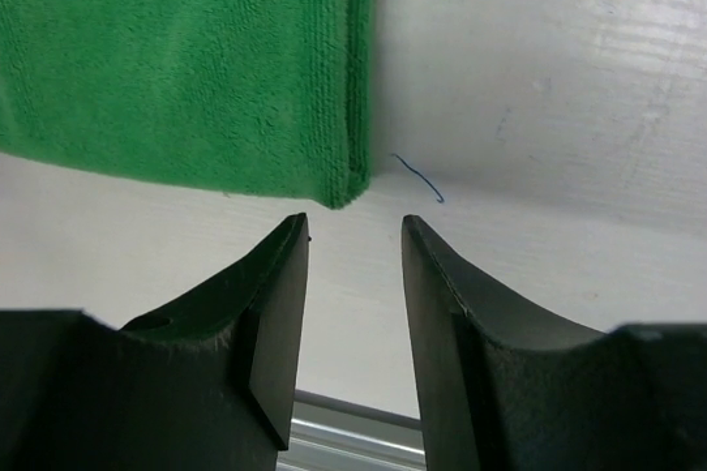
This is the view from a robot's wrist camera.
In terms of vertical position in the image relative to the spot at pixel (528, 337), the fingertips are further up.
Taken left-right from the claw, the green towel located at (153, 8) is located 2.3 inches to the left.
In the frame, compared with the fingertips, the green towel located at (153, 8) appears higher.
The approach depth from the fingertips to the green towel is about 1.8 inches.
